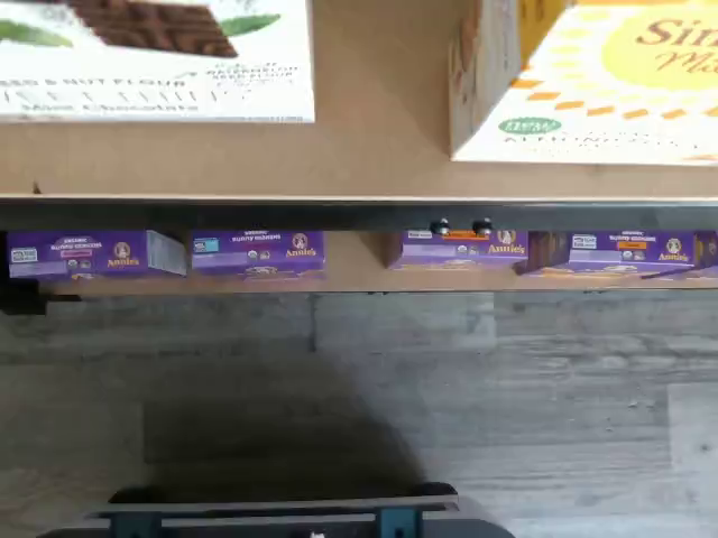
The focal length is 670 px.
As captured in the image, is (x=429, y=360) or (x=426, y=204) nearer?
(x=426, y=204)

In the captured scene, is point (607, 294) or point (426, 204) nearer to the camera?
point (426, 204)

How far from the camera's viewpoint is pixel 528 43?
16.0cm

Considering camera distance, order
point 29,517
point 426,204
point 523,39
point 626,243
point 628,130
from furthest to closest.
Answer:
point 29,517 → point 626,243 → point 426,204 → point 628,130 → point 523,39

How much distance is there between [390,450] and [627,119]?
0.825 metres

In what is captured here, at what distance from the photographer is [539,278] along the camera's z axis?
93.6 cm

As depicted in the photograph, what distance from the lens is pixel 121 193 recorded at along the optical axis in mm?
259

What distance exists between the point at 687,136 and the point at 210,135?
0.170 m

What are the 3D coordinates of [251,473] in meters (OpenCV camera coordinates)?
(-0.166, 0.273, 0.962)

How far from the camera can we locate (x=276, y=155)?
0.262m

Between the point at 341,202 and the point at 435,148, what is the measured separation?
0.141 ft

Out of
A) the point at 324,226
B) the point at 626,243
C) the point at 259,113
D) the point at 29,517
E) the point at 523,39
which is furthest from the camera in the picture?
the point at 29,517

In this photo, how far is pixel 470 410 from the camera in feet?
3.230

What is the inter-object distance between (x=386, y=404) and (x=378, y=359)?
0.065m

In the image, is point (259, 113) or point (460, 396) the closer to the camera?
point (259, 113)

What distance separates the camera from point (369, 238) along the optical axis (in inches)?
36.44

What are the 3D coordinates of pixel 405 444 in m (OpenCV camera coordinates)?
(0.053, 0.235, 0.976)

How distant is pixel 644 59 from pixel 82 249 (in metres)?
0.650

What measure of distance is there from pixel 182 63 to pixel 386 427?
82.9 centimetres

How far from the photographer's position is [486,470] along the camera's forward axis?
979 millimetres

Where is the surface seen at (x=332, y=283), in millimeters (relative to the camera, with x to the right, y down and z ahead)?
(-49, 2, 923)

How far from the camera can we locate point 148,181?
0.850 feet

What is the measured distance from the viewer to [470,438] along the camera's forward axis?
98.1 cm
